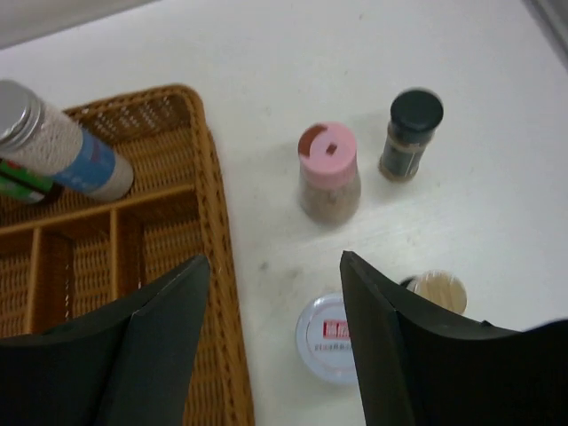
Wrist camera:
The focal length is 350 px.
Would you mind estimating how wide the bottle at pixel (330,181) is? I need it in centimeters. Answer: Something like 4.8cm.
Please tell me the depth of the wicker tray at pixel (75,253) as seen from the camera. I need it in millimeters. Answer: Roughly 388mm.
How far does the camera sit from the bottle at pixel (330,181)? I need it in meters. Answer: Around 0.280m.
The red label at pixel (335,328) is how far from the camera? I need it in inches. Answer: 9.6in from the camera.
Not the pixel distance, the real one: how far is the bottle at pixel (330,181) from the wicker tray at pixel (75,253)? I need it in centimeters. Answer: Approximately 30.0cm.
